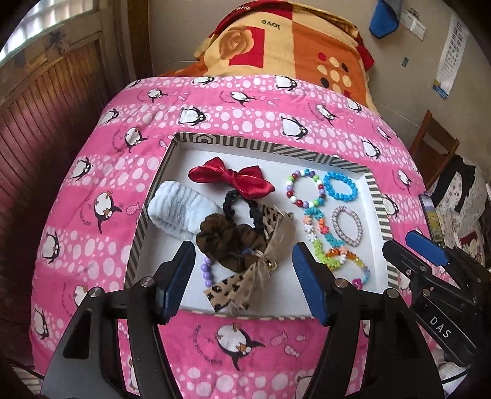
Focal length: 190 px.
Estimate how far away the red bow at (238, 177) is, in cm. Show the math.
True size ≈ 9.3 cm
Opposite edges: (202, 166), (274, 189)
Size in pixels = √((274 - 202)² + (189 - 166)²) = 76 px
Distance = focal length · true size / size in pixels = 190 · 9.3 / 76 = 23.3 cm
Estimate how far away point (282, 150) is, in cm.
27.5
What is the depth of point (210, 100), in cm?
34.4
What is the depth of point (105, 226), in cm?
20.1
